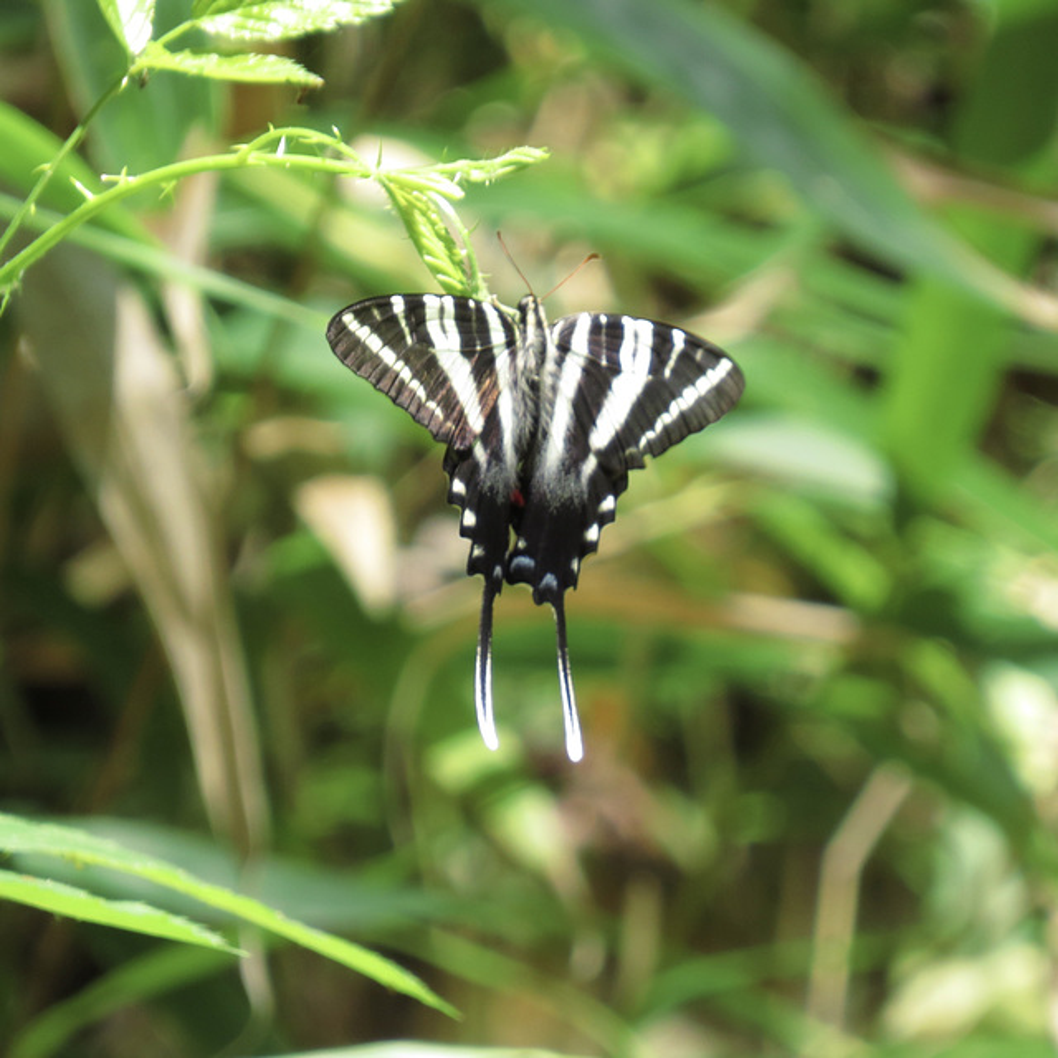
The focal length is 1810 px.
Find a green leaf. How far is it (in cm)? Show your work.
Pixel: (228, 66)
Endpoints: (139, 57), (321, 78)
Size in pixels = √((321 - 139)² + (78 - 57)²) = 183 px
True size ≈ 2.9 cm
Distance = focal length × true size / size in pixels = 1810 × 2.9 / 183 = 28.7 cm
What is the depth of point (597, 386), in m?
0.42
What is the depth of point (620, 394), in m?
0.42
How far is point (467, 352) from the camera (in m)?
0.39
